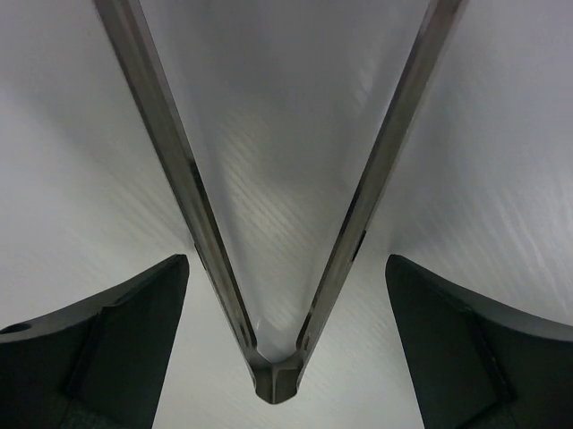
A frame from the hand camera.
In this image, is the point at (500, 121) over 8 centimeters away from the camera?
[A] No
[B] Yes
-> [B]
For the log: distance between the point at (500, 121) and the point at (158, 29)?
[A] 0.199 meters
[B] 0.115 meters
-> [B]
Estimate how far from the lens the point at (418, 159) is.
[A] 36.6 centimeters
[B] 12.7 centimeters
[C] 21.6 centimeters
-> [B]
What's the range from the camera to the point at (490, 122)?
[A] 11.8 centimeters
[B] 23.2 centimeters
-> [A]
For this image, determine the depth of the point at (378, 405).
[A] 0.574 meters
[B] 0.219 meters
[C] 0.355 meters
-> [B]
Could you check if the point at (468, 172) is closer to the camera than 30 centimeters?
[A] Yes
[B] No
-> [A]
